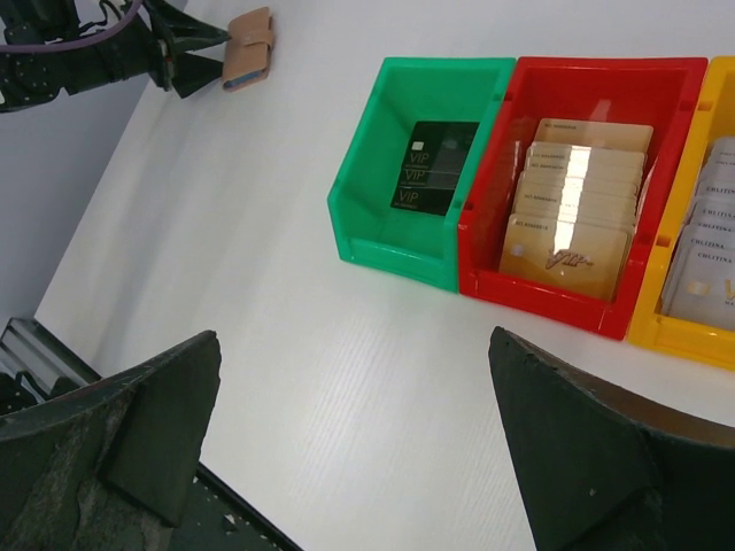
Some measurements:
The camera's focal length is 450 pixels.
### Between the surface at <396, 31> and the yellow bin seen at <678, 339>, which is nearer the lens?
The yellow bin seen at <678, 339>, it seems.

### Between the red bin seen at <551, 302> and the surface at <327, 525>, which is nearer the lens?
The red bin seen at <551, 302>, it seems.

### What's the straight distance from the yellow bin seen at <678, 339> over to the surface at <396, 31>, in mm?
427 mm or so.

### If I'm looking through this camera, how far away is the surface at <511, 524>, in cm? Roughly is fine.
32 cm from the camera.

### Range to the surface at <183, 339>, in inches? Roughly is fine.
Approximately 21 in.

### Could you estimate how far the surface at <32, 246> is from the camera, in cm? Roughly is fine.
It's about 73 cm away.

